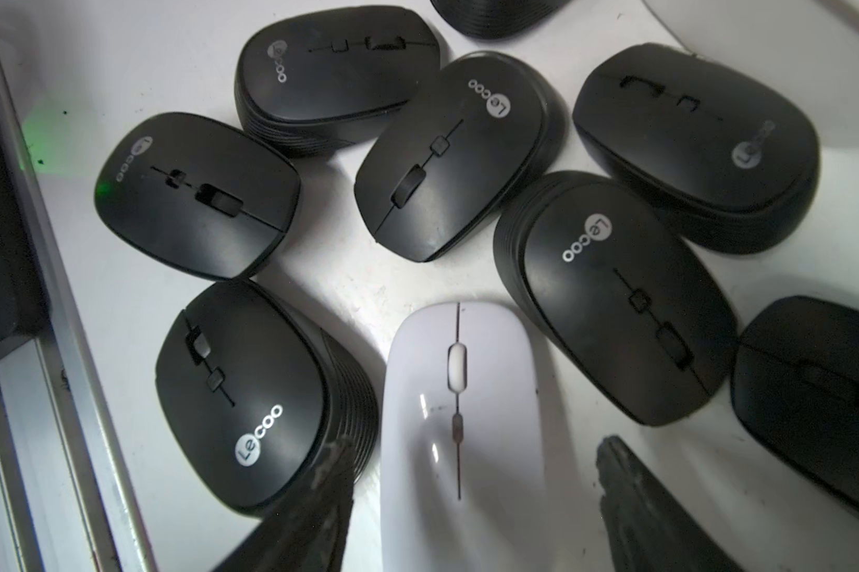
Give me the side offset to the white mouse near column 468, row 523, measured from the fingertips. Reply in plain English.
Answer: 0.4cm to the left to line up with the white mouse.
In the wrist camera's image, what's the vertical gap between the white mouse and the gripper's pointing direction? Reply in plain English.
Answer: That's 3.4cm down, gripper frame.
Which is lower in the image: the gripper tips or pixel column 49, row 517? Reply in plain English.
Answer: In the image, pixel column 49, row 517 appears lower than the gripper tips.
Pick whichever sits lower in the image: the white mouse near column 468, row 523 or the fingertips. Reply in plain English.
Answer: The white mouse near column 468, row 523 is lower in the image.
